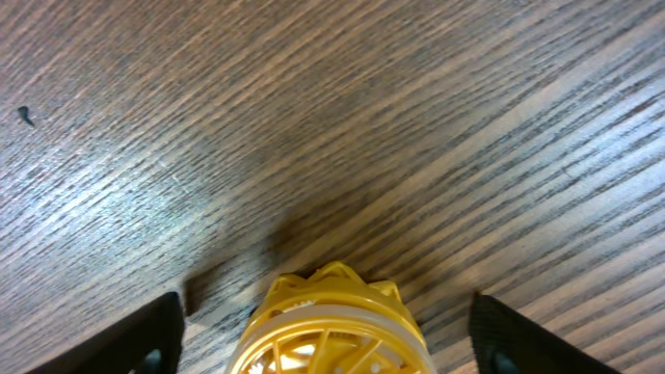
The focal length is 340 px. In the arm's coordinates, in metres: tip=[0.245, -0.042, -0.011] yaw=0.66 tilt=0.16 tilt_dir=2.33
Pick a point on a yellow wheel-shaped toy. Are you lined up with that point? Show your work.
Yellow wheel-shaped toy: at (326, 330)
Where the gripper would land: (328, 309)
Offset right in the image ≈ 0.000 m
Offset up in the image ≈ 0.009 m (measured in the arm's xy plane; from this camera angle, the point appears below the landing spot)
Image right, in the arm's axes = (cos(yaw), sin(yaw)) = (cos(0.66), sin(0.66)) = (0.790, 0.613)
Image up, in the arm's axes = (-sin(yaw), cos(yaw)) = (-0.613, 0.790)
Move = offset right × image right + offset up × image up = 0.000 × (0.790, 0.613) + 0.009 × (-0.613, 0.790) = (-0.006, 0.007) m
New position = tip + move = (0.245, -0.042) + (-0.006, 0.007) = (0.239, -0.035) m
Length of the move = √((-0.006)² + 0.007²) = 0.009 m
Lined up (within 0.02 m)? 0.009 < 0.02, so yes
